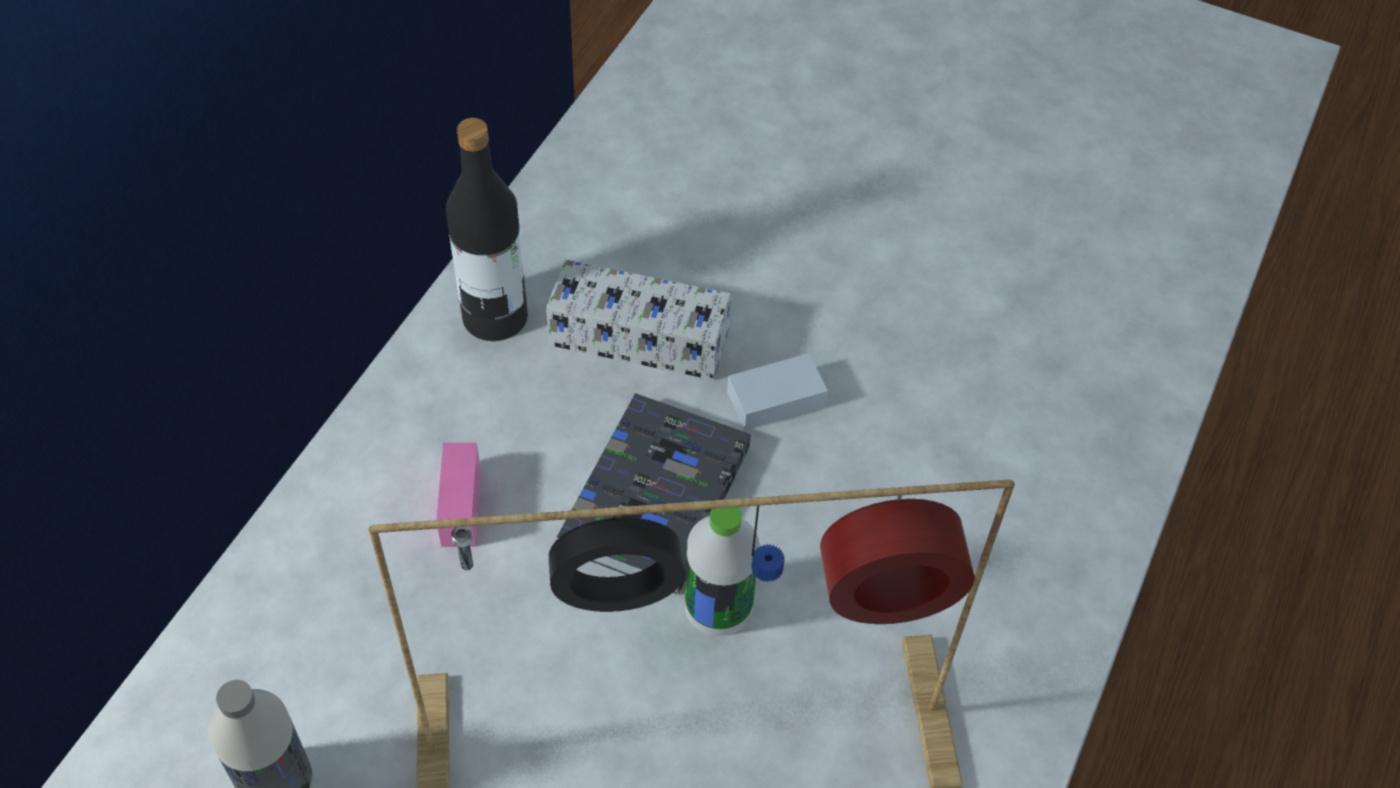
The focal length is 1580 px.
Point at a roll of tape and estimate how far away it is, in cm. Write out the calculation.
Pixel: (611, 543)
Edge pixels: (549, 571), (682, 558)
Size in the image = √((682 − 549)² + (571 − 558)²) = 134 px
Real size ≈ 10.2 cm
Distance = focal length × real size / size in the image = 1580 × 10.2 / 134 = 120.3 cm
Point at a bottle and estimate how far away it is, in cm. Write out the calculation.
Pixel: (257, 739)
Edge pixels: (218, 757), (292, 724)
Size in the image = √((292 − 218)² + (757 − 724)²) = 81 px
Real size ≈ 6.7 cm
Distance = focal length × real size / size in the image = 1580 × 6.7 / 81 = 130.7 cm
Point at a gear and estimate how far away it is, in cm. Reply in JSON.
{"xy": [767, 563], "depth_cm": 125.9}
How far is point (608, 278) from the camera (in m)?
1.778
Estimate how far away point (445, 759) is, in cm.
150.0
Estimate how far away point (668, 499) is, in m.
1.663
